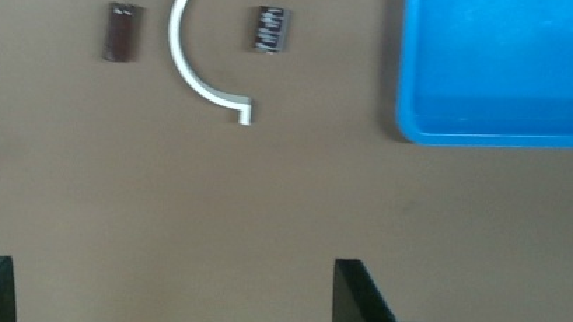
How far is the brown cylinder from the fingertips, broken down into sideways, up-down and forward-back (m)? Number only. Use signs: + is left and down and forward. (0.081, -0.080, 0.421)
